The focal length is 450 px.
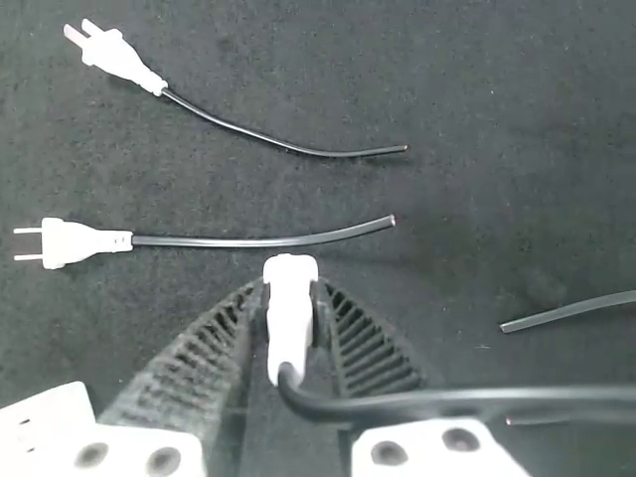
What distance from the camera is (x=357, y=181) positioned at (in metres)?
0.219

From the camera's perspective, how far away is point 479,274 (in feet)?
0.692

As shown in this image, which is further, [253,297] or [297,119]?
[297,119]

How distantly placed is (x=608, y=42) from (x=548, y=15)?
0.107 ft

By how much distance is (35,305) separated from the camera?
21.6 centimetres

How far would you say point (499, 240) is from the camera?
0.213 meters

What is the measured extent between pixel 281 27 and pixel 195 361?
0.192 m

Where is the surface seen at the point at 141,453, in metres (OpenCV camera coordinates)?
(-0.027, 0.036, 0.073)

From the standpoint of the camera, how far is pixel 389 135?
22.2 cm

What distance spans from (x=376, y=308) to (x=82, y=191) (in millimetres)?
154

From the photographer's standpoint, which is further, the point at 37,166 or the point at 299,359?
the point at 37,166

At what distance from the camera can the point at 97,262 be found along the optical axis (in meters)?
0.218

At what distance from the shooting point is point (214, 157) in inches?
8.81

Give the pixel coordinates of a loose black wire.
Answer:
(566, 311)

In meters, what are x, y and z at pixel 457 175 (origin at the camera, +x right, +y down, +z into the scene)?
(0.070, -0.028, 0.218)

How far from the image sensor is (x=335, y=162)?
0.221m

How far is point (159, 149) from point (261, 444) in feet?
0.486

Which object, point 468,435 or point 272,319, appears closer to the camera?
point 468,435
